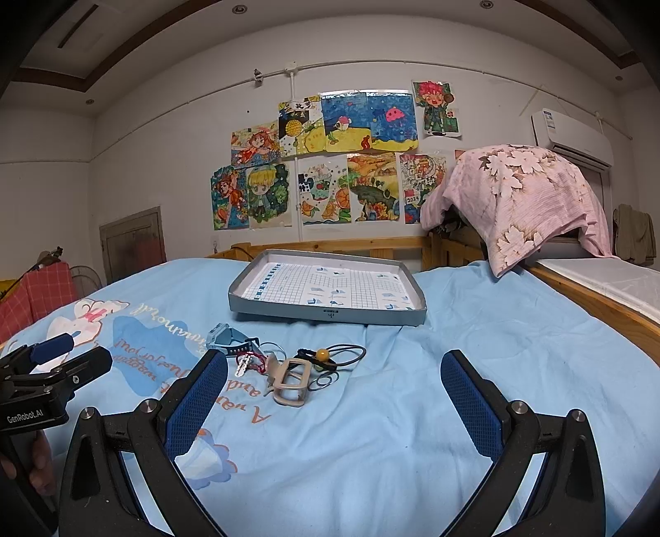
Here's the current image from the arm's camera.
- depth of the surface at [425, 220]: 1.12 metres.
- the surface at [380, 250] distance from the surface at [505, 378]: 1.11 metres.
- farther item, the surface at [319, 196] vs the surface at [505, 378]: The surface at [319, 196].
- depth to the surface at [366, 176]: 1.24 metres.
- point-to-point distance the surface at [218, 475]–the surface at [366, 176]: 1.32 metres.
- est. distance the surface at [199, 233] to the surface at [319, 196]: 0.80 metres.
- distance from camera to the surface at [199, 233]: 1.44 metres.
